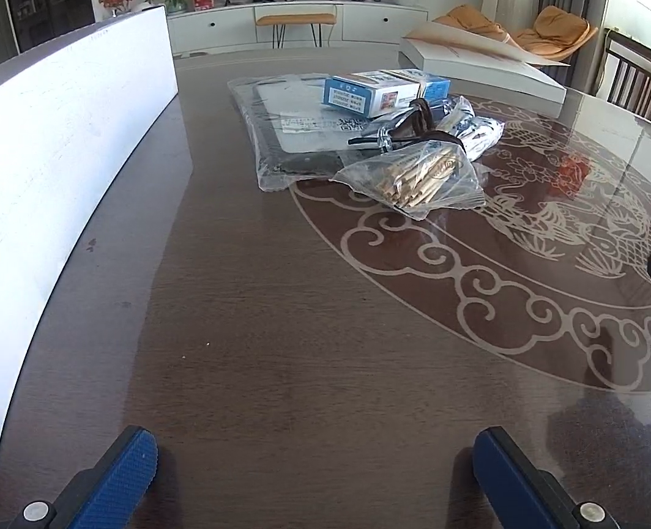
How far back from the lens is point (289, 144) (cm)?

21.6 centimetres

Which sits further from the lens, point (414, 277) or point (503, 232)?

point (503, 232)

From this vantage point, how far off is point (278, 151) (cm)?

21.0 centimetres

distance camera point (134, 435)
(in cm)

8.8 centimetres

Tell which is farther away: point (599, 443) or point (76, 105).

point (76, 105)

